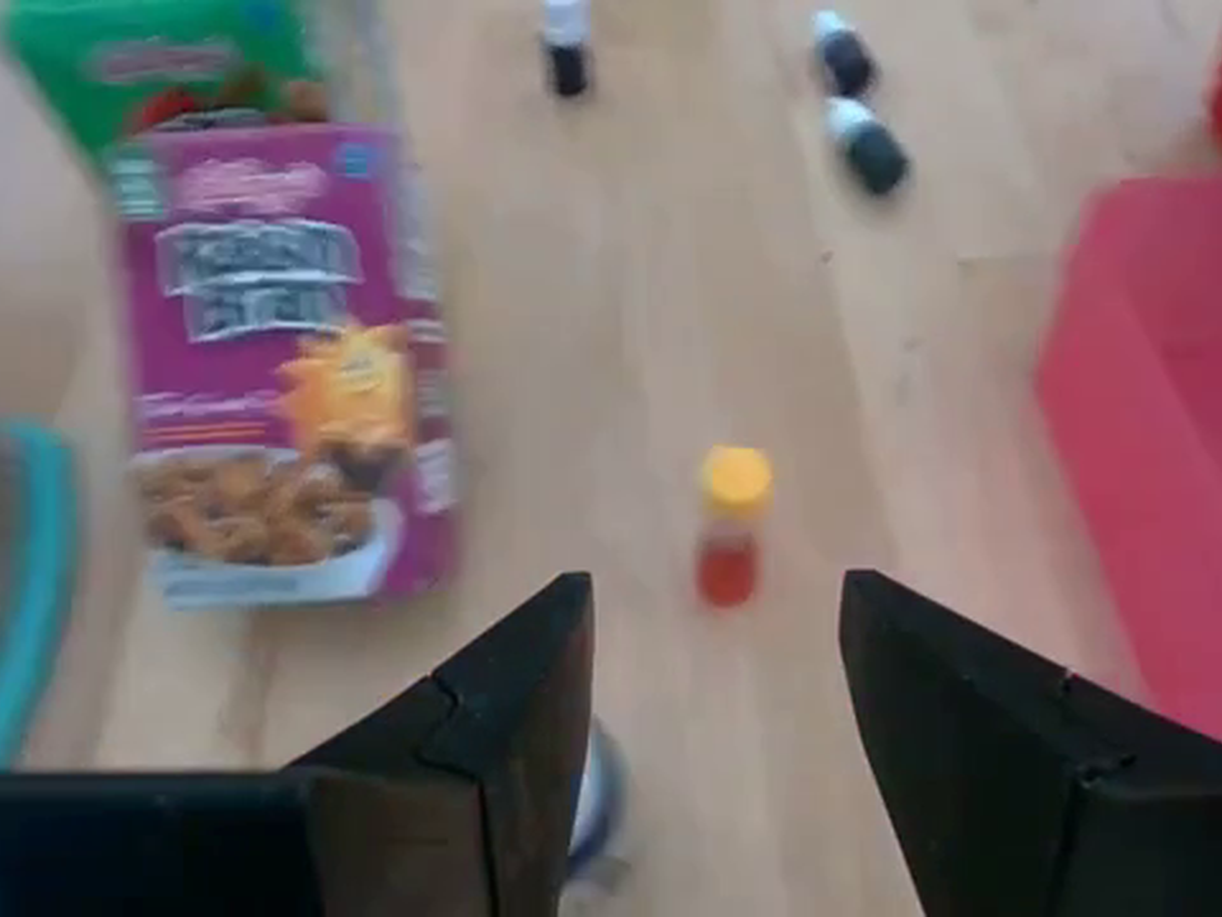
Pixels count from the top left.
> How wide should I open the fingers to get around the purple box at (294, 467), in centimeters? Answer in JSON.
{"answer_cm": 8.0}
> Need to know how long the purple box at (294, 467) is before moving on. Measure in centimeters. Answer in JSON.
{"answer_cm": 12.0}
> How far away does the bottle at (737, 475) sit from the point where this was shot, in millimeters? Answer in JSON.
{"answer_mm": 194}
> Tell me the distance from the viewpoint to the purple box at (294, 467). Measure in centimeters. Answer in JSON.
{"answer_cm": 21.4}
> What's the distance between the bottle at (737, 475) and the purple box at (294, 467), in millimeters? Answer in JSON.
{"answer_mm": 115}
